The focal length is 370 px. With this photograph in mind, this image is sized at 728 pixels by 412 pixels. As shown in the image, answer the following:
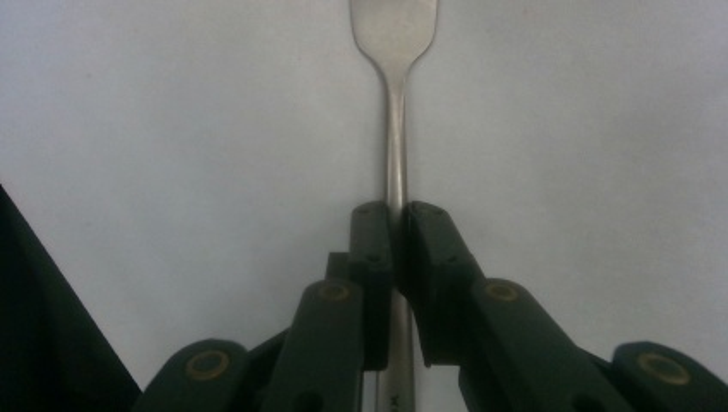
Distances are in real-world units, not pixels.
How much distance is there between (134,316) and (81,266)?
22 mm

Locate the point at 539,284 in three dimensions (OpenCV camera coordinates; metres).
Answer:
(0.054, 0.024, 0.113)

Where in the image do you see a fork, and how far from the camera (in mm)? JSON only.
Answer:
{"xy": [395, 129], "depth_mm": 107}

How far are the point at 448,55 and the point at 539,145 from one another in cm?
3.7

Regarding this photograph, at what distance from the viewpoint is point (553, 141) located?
108 mm

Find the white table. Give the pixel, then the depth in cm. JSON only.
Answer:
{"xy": [172, 129], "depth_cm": 10.8}

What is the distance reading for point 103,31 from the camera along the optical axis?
4.10 inches

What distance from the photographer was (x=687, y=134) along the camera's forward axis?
0.351 ft

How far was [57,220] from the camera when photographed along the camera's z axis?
11.1cm

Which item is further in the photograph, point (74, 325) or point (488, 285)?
point (74, 325)

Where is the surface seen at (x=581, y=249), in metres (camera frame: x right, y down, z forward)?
(0.065, 0.013, 0.111)

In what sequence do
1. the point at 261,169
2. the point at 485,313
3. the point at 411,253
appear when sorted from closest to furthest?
the point at 485,313 → the point at 411,253 → the point at 261,169

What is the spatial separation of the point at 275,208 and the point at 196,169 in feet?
0.08

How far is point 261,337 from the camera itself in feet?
0.38

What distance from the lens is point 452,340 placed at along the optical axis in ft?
0.24

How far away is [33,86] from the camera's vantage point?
0.11 metres

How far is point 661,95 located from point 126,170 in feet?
0.51

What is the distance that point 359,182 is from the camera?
108mm
